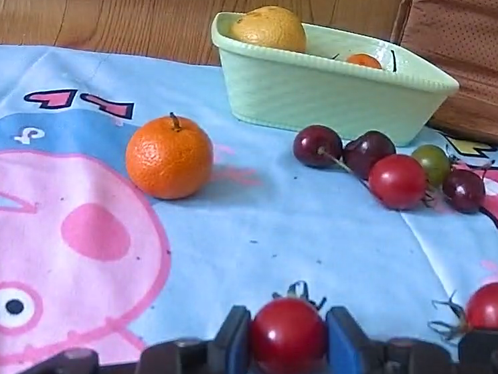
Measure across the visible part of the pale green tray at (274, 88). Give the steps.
Physical size ≈ 14.9 cm
Edge pixels: (222, 64), (443, 100)
Size in pixels = √((443 - 222)² + (100 - 64)²) = 224 px
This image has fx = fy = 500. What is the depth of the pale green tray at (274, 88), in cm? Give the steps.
Distance from the camera = focal length × physical size / size in pixels = 500 × 14.9 / 224 = 33.3 cm
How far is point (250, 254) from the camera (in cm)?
20.8
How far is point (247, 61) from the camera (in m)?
0.296
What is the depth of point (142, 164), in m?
0.216
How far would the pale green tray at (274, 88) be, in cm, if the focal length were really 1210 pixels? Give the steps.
Distance from the camera = focal length × physical size / size in pixels = 1210 × 14.9 / 224 = 80.5 cm
